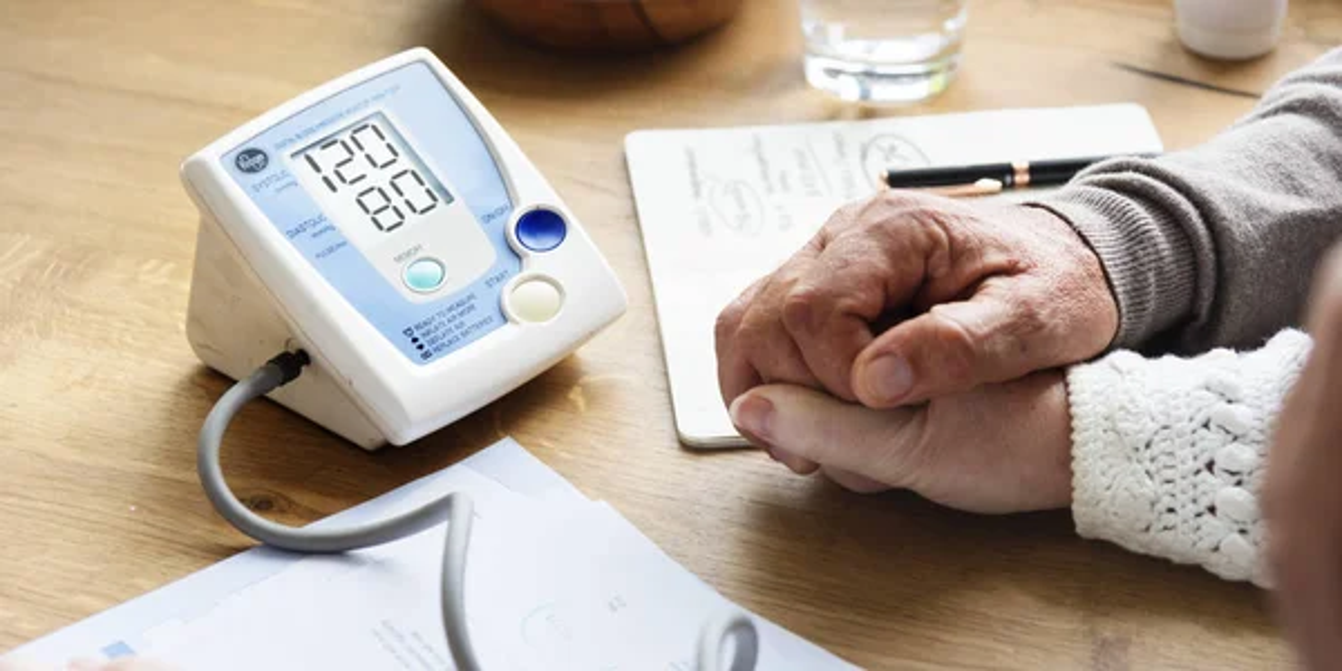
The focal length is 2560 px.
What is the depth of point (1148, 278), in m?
0.834
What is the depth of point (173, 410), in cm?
84.8
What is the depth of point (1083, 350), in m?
0.812
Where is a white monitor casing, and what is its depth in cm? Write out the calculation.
Pixel: (338, 336)
Edges: (195, 273), (616, 318)
Span in pixels = sqrt((616 - 195)**2 + (318 - 273)**2) = 423 px
Real span ~ 13.6 cm
Depth = focal length * real span / span in pixels = 2560 * 13.6 / 423 = 82.3 cm
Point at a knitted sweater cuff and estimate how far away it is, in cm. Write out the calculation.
Pixel: (1179, 450)
Edges: (1121, 544), (1282, 332)
Span in pixels = sqrt((1282 - 1121)**2 + (544 - 332)**2) = 266 px
Real span ~ 8.2 cm
Depth = focal length * real span / span in pixels = 2560 * 8.2 / 266 = 78.9 cm
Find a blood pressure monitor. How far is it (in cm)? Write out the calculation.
Pixel: (388, 256)
Edges: (186, 188), (620, 314)
Span in pixels = sqrt((620 - 186)**2 + (314 - 188)**2) = 452 px
Real span ~ 14.8 cm
Depth = focal length * real span / span in pixels = 2560 * 14.8 / 452 = 83.8 cm
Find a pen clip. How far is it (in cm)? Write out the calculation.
Pixel: (967, 188)
Edges: (922, 191), (1000, 186)
Span in pixels = sqrt((1000 - 922)**2 + (191 - 186)**2) = 78 px
Real span ~ 2.9 cm
Depth = focal length * real span / span in pixels = 2560 * 2.9 / 78 = 95.2 cm
